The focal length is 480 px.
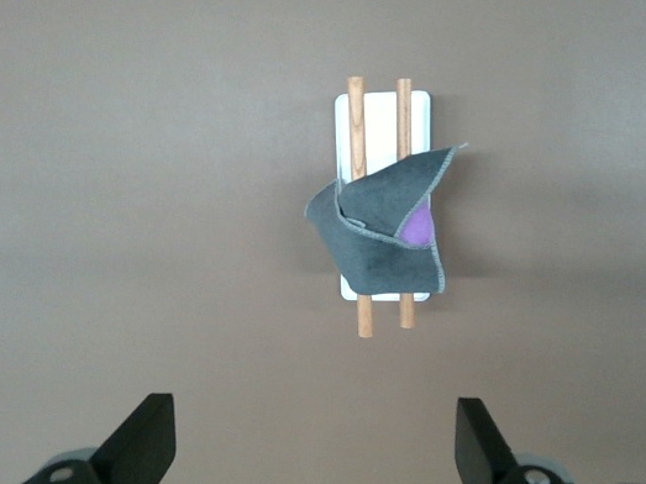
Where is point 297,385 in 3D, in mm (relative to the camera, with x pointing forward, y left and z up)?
(621, 33, -186)

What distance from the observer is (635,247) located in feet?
1.701

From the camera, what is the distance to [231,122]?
574 mm

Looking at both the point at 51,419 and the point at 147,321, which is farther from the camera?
the point at 51,419

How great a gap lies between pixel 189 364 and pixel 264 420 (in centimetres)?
12.4

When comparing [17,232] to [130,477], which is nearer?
[130,477]

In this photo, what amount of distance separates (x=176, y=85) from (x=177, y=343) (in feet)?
1.070

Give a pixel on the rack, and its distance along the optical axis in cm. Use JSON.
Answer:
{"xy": [381, 109], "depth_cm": 53.9}

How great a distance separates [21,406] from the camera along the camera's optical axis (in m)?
0.698

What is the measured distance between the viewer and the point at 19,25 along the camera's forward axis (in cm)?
59.7

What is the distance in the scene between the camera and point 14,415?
702mm

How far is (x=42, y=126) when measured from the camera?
2.021 ft

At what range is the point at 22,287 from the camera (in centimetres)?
66.3

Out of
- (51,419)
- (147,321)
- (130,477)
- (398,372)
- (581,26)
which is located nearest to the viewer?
(130,477)

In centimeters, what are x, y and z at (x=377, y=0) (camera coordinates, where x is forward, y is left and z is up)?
(52.1, -6.0, 26.5)

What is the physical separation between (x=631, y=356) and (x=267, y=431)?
0.463 meters

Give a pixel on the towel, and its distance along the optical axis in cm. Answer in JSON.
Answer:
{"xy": [381, 232], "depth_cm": 43.5}

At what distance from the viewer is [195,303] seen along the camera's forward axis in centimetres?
62.4

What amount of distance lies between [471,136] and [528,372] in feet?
0.952
